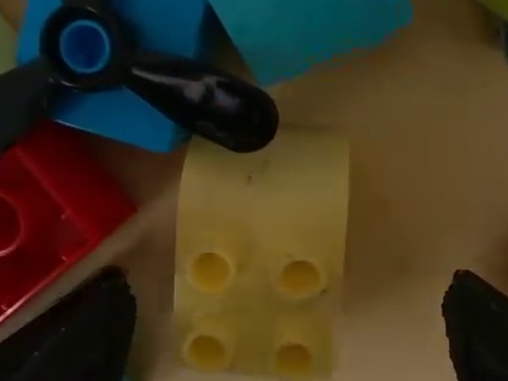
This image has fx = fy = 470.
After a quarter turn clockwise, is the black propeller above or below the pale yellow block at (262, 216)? above
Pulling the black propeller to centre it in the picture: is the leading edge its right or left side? right
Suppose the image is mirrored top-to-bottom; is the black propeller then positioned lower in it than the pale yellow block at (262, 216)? yes
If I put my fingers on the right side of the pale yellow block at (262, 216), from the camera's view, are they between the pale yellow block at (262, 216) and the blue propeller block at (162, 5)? no
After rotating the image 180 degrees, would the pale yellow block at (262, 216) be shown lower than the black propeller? no
